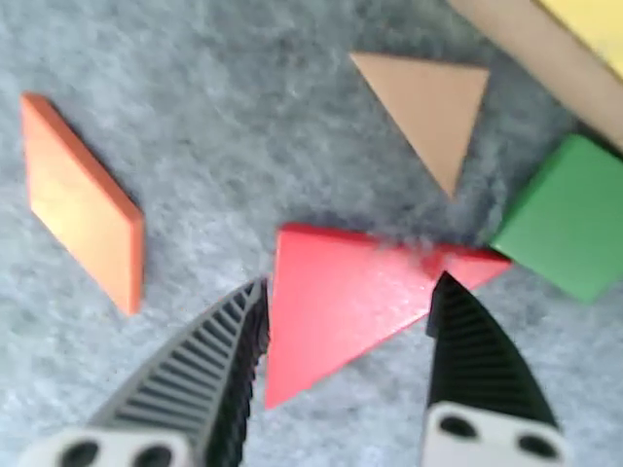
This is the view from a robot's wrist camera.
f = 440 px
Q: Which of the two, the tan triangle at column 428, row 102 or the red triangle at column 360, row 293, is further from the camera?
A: the red triangle
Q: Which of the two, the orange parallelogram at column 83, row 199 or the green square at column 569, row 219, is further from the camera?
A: the orange parallelogram
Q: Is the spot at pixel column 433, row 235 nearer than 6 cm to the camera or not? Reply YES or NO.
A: NO
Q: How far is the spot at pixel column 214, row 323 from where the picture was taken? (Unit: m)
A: 0.103 m
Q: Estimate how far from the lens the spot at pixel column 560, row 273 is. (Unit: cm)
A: 12.6 cm
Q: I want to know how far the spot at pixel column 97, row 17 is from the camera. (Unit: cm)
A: 12.4 cm
